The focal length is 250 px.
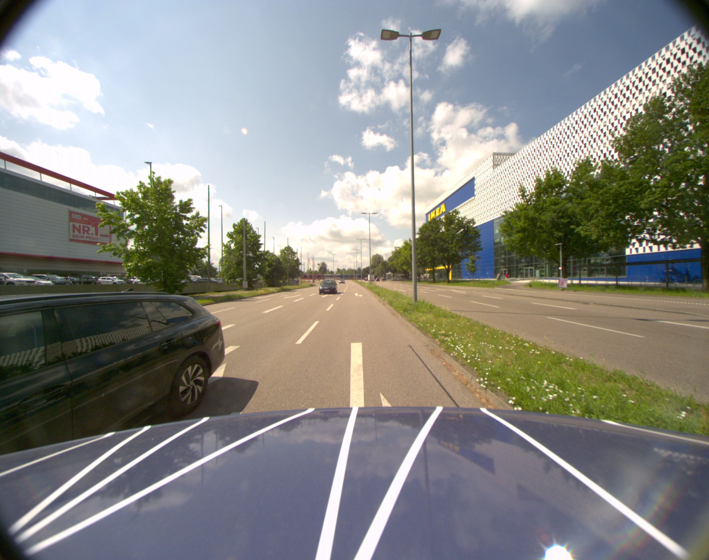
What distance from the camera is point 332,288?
24.7 metres

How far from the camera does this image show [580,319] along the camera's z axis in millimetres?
9510

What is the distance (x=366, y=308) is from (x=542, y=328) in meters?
7.56

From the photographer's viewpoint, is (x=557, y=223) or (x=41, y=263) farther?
(x=41, y=263)

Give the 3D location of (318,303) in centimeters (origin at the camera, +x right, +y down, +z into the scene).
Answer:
(-243, 138, 1633)

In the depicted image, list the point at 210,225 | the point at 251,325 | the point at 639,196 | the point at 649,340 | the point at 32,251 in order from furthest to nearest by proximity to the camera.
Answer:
1. the point at 32,251
2. the point at 210,225
3. the point at 639,196
4. the point at 251,325
5. the point at 649,340

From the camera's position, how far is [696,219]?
16.5 m

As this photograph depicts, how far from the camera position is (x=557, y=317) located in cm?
1009

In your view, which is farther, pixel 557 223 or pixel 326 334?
pixel 557 223

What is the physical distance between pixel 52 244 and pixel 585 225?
103780 millimetres

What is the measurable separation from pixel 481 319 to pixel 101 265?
102927 mm

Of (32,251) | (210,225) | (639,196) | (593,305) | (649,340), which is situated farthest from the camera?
(32,251)

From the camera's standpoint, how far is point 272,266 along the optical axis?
4861 cm

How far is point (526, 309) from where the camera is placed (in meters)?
12.7

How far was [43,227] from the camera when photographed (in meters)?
59.7

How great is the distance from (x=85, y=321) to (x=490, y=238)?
73594mm

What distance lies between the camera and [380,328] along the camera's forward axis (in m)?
7.96

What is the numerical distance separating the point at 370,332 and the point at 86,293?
2434cm

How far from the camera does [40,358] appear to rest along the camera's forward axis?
169 centimetres

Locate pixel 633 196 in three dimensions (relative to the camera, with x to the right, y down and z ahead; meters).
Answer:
(21.90, -6.80, 19.67)

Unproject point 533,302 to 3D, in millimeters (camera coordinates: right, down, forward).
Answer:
(11995, 1287, 16792)

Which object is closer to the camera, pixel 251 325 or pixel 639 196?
pixel 251 325

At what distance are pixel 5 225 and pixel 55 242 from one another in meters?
9.27
